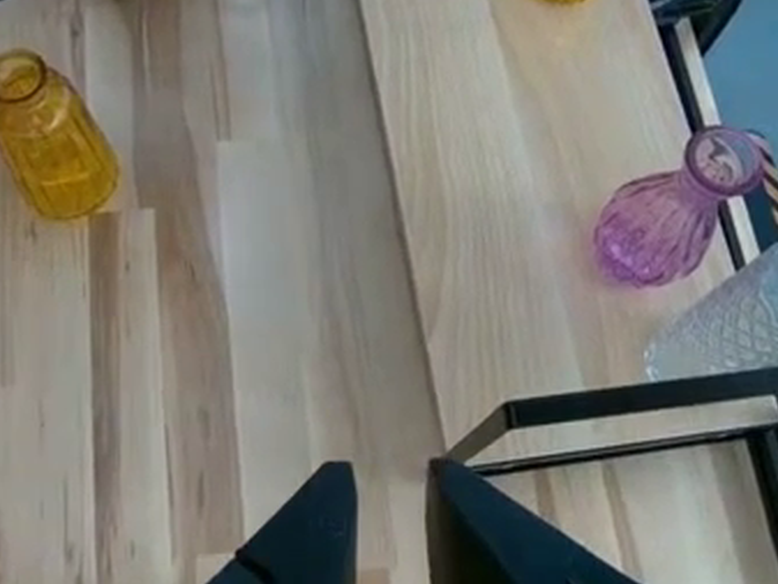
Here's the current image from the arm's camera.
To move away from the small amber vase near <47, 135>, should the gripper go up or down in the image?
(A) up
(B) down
B
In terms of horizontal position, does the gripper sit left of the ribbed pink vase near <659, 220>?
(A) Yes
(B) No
A
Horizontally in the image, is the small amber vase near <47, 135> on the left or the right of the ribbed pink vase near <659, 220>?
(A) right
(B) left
B
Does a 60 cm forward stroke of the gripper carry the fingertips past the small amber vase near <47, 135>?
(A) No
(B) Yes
B
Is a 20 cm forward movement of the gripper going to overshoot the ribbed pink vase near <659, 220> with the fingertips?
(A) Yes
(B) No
B
